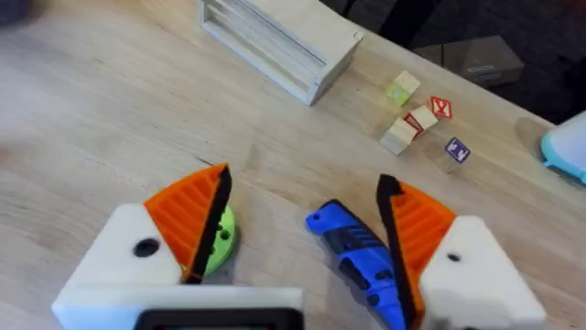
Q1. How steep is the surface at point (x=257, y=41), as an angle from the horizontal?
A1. 61 degrees

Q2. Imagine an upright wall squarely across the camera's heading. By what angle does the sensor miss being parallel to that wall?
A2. 61 degrees

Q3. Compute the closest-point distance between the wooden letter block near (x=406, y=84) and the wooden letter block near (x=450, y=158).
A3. 2.6 in

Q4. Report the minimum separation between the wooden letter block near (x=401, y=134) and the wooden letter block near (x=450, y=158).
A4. 1.5 in

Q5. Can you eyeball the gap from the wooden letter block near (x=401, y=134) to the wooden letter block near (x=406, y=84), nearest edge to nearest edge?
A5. 2.0 in

